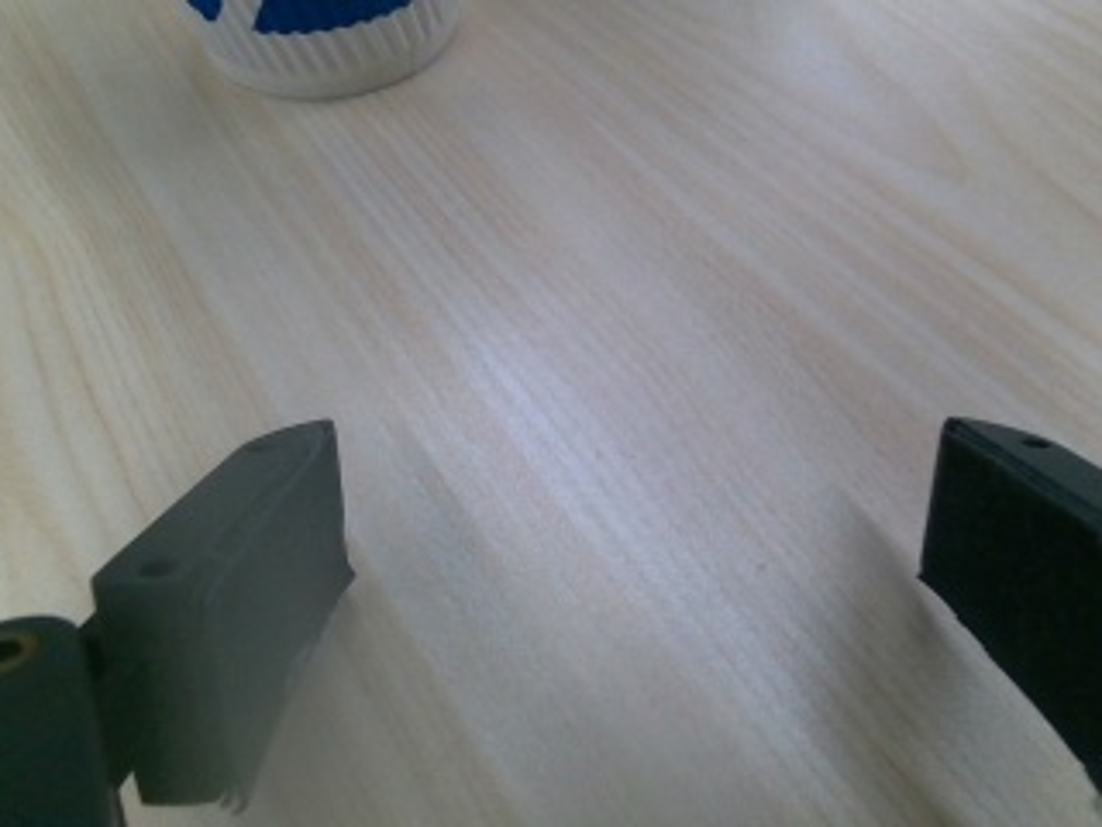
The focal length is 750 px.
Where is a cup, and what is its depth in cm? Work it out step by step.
Pixel: (290, 46)
Edges: (208, 49), (439, 49)
Apparent size = 439 - 208 = 231 px
Actual size ≈ 4.5 cm
Distance from the camera = focal length * actual size / apparent size = 750 * 4.5 / 231 = 14.6 cm
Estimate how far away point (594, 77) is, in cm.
15.8
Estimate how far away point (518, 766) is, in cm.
9.5
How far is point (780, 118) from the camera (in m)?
0.15
